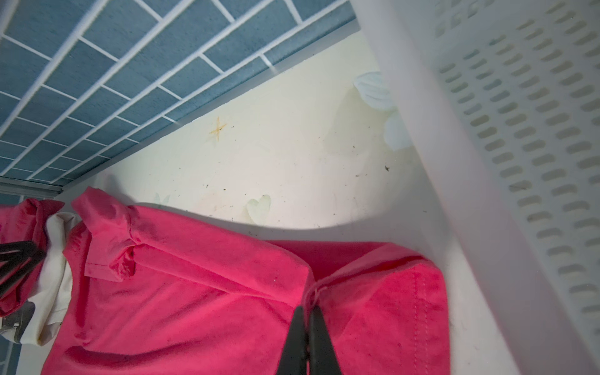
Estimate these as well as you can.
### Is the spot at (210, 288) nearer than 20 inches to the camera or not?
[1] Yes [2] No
[1]

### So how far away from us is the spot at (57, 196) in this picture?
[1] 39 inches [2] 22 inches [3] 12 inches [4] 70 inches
[2]

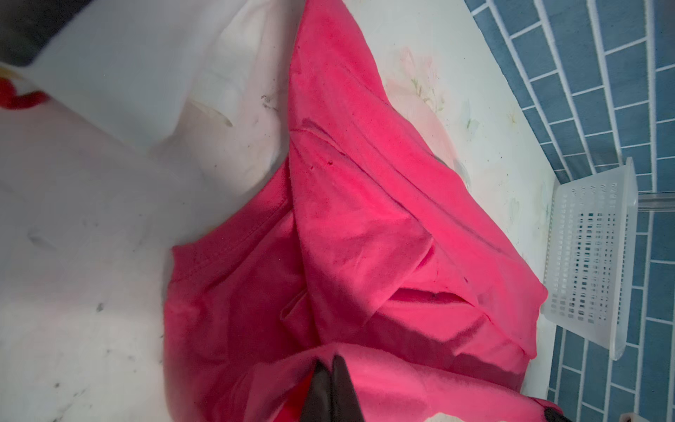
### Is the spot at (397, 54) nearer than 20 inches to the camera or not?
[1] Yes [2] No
[1]

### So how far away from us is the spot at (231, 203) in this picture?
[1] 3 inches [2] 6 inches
[2]

